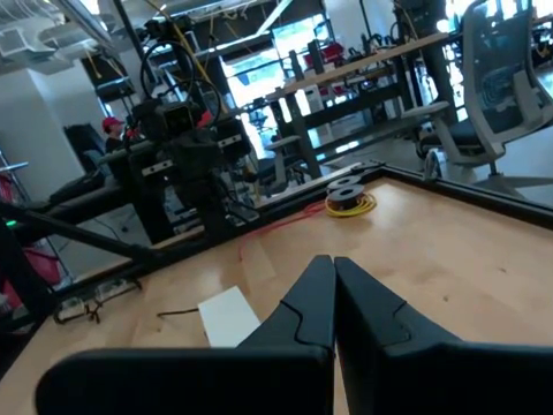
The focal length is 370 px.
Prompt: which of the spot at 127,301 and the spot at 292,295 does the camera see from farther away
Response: Looks like the spot at 127,301.

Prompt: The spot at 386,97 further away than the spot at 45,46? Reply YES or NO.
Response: NO

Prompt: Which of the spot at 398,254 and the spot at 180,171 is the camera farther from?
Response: My answer is the spot at 180,171.

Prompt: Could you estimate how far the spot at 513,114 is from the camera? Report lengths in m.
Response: The spot at 513,114 sits about 1.735 metres away.

